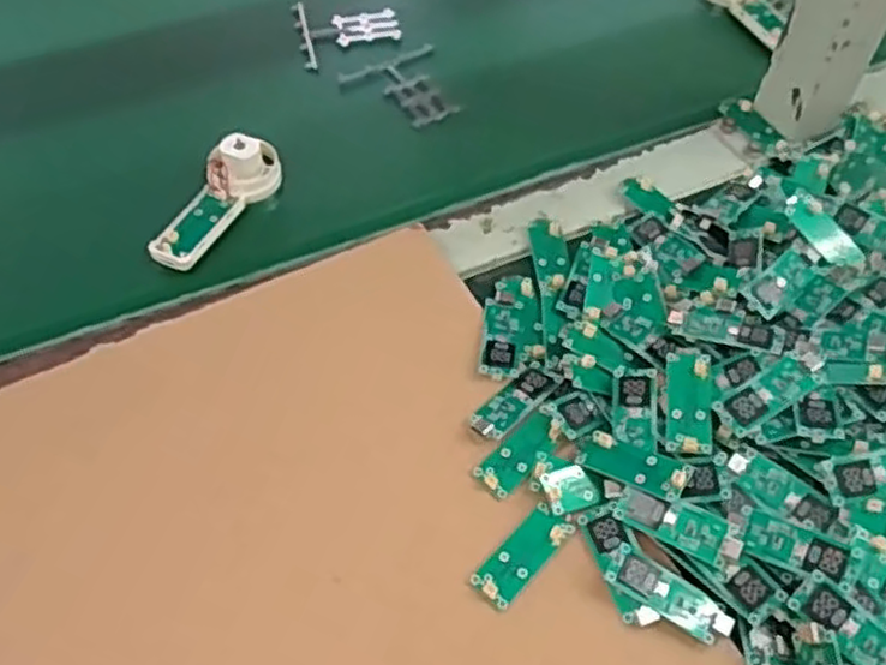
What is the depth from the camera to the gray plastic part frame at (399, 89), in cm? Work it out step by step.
Edges: (337, 83), (434, 50)
Real size across the line of sight ≈ 6.5 cm
Size in pixels = √((434 - 337)² + (83 - 50)²) = 102 px
Focal length ≈ 870 px
Depth = focal length · real size / size in pixels = 870 · 6.5 / 102 = 55.4 cm
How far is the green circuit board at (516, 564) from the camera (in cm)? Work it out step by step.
Edges: (558, 517), (485, 598)
Real size across the line of sight ≈ 4.6 cm
Size in pixels = √((558 - 485)² + (598 - 517)²) = 109 px
Depth = focal length · real size / size in pixels = 870 · 4.6 / 109 = 36.7 cm
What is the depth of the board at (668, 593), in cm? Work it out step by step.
Edges: (609, 558), (729, 634)
Real size across the line of sight ≈ 5.8 cm
Size in pixels = √((729 - 609)² + (634 - 558)²) = 142 px
Depth = focal length · real size / size in pixels = 870 · 5.8 / 142 = 35.5 cm
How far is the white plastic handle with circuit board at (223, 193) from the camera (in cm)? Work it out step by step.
Edges: (153, 260), (271, 143)
Real size across the line of sight ≈ 9.0 cm
Size in pixels = √((271 - 153)² + (260 - 143)²) = 166 px
Depth = focal length · real size / size in pixels = 870 · 9.0 / 166 = 47.2 cm
